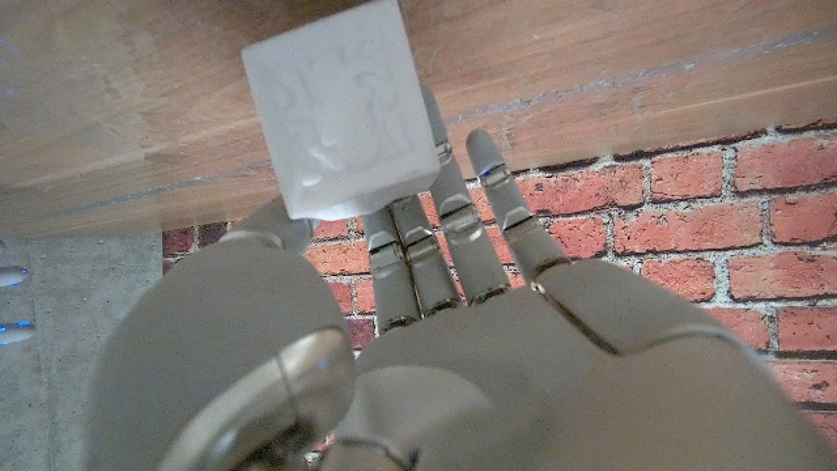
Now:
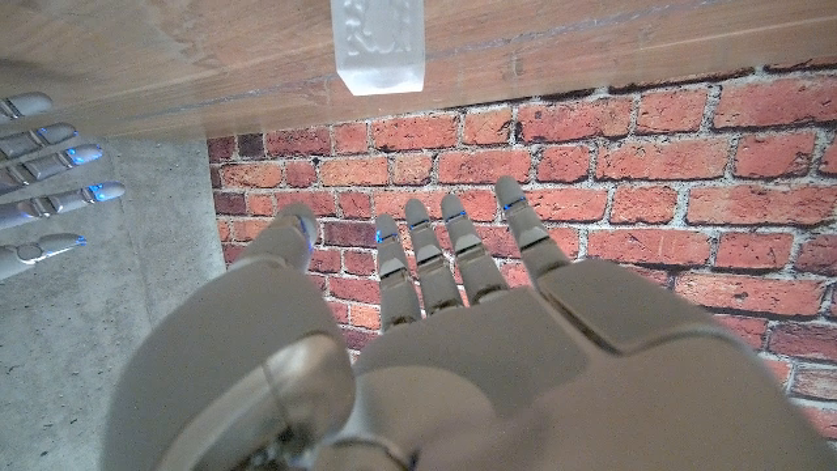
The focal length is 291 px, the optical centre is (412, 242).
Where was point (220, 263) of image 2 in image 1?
hidden
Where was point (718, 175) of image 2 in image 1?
[756, 243]
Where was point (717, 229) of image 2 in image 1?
[770, 305]
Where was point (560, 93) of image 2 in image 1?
[560, 164]
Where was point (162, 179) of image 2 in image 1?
[100, 281]
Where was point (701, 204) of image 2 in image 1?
[745, 276]
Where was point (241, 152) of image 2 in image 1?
[201, 243]
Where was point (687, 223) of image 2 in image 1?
[733, 299]
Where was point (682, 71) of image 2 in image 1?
[690, 135]
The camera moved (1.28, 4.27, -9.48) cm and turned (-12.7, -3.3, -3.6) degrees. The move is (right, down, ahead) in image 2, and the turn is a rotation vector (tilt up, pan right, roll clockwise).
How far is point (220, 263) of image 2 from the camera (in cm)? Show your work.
In image 1: hidden, so can't triangulate
Estimated depth ≈ 93.8 cm
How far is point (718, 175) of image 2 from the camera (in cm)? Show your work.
In image 1: (756, 243)
Lens distortion: small
With the camera's turn undone = (756, 243) rotated by (12.7, 3.3, 3.6) degrees = (807, 200)
Disparity in x = 807 - 718 = 89 px
Pixels from centre = 807 - 412 = 395 px
Depth = (focal length · move right - pixels from centre · move ahead) / disparity = (291 · 1.28 - 395 · (-9.48)) / 89 = (372.48 - (-3744.6)) / 89 = 4117.08 / 89 = 46.3 cm
